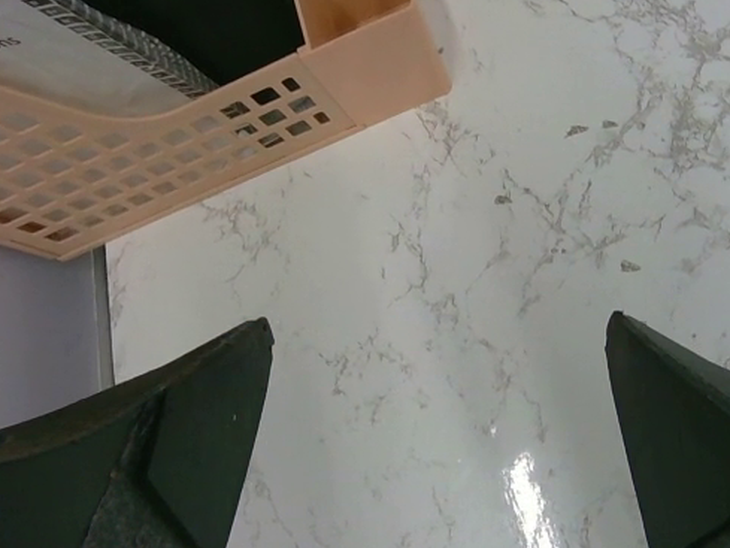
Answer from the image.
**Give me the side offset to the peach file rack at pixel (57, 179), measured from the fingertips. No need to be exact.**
Left by 233 mm.

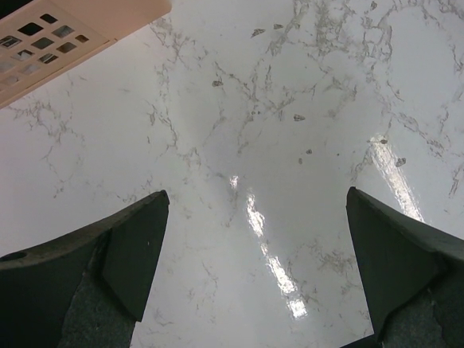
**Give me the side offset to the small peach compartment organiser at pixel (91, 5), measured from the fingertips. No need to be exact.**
Left by 133 mm.

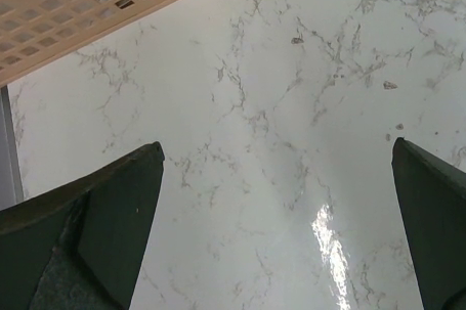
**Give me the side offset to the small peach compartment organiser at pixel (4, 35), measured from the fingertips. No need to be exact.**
Left by 230 mm.

